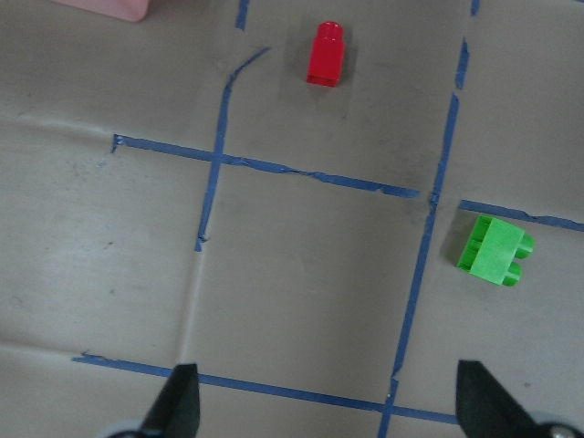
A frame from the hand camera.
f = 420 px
If the arm picks up the green block near 495,242 and sets it down on the red block near 327,55, is its sideways motion in the image rightward? -> No
Which side of the green block near 495,242, left or right from the camera's view, can a gripper come in from sideways with no risk of bumping the red block near 327,55? -> Right
